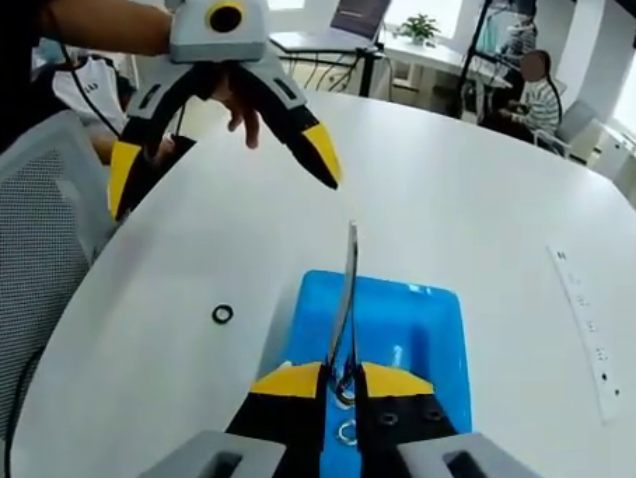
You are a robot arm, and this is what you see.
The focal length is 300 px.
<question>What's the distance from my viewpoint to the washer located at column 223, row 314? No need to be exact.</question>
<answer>Roughly 24 centimeters</answer>
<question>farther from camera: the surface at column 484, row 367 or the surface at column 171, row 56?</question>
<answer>The surface at column 484, row 367</answer>
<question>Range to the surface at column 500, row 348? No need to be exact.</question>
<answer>Roughly 23 centimeters</answer>
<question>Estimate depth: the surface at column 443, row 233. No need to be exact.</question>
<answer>Roughly 34 centimeters</answer>
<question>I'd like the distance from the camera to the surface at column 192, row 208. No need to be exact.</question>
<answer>Roughly 34 centimeters</answer>
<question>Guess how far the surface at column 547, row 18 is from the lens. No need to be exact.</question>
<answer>Roughly 213 centimeters</answer>
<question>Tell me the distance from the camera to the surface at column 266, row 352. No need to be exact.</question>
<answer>Roughly 22 centimeters</answer>
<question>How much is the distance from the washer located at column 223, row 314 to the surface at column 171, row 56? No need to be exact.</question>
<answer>Roughly 22 centimeters</answer>
